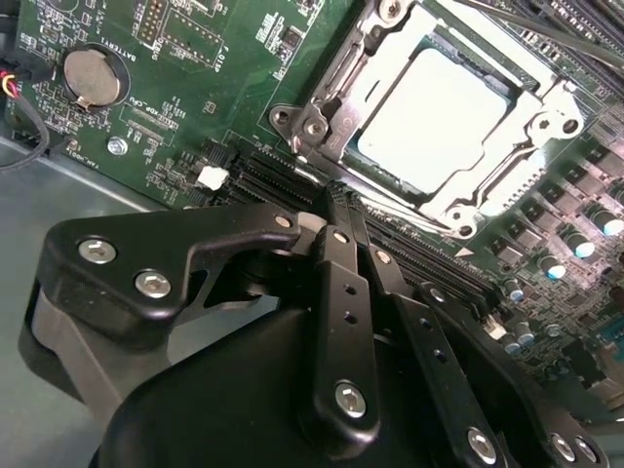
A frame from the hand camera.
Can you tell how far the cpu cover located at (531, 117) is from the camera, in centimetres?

Roughly 14 cm from the viewpoint.

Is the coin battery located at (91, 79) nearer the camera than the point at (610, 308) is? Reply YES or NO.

YES

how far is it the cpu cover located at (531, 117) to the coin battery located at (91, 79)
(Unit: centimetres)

It comes to 16 cm.

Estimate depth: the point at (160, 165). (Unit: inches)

6 in from the camera.

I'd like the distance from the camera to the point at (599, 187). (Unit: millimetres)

I'd say 151 mm.

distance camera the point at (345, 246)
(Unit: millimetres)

114 mm from the camera.

